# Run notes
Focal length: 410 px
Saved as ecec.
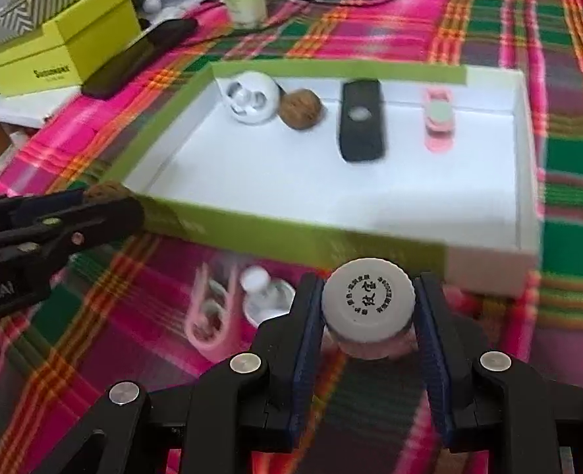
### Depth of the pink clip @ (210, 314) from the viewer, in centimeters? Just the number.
19

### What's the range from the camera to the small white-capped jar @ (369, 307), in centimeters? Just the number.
11

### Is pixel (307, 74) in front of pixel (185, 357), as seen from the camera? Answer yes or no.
no

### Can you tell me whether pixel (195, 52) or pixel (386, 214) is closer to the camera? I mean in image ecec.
pixel (386, 214)

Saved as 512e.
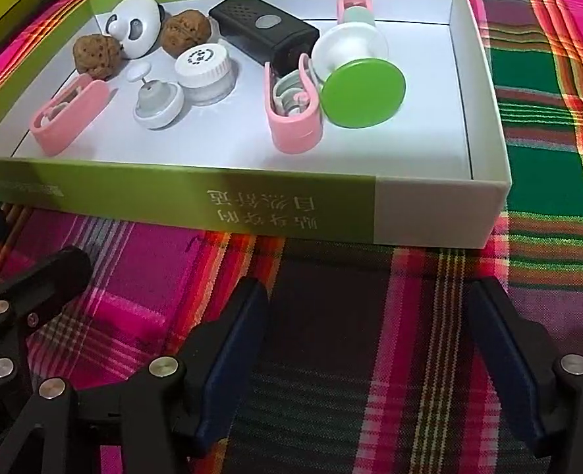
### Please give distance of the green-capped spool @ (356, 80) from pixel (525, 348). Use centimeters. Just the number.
11

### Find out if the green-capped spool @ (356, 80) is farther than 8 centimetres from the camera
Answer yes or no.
yes

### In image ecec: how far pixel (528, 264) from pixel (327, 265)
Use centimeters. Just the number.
9

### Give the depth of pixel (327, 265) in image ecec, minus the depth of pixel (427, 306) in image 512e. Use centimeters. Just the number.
8

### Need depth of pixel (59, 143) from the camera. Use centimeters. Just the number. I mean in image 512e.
18

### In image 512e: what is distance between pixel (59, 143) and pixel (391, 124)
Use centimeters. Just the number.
16

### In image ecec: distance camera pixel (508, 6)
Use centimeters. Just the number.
35

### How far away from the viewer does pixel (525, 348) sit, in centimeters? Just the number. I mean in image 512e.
8

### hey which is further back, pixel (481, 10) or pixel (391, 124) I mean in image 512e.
pixel (481, 10)

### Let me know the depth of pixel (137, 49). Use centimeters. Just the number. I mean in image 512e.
21

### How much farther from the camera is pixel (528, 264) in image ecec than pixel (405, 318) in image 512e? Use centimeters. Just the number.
2

